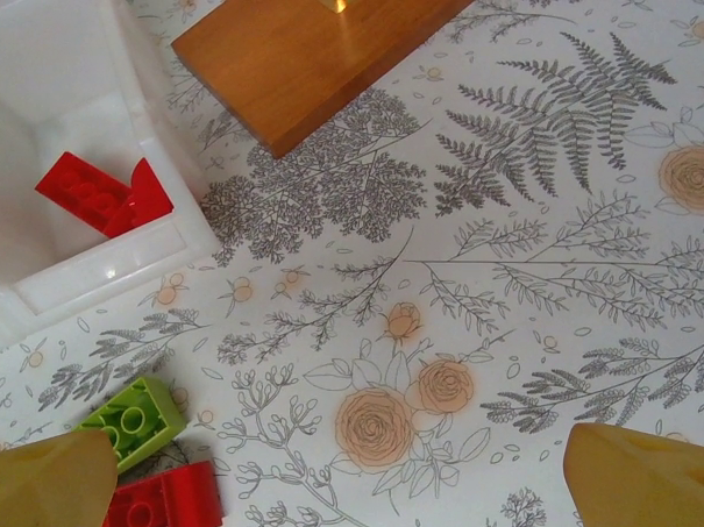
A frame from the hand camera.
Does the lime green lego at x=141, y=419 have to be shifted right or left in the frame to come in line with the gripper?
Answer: Right.
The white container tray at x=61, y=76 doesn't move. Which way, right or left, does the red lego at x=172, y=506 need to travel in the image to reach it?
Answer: Left.
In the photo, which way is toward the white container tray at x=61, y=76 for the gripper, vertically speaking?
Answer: Up.
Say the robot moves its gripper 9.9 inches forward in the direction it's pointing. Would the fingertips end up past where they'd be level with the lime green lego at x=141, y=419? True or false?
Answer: True.
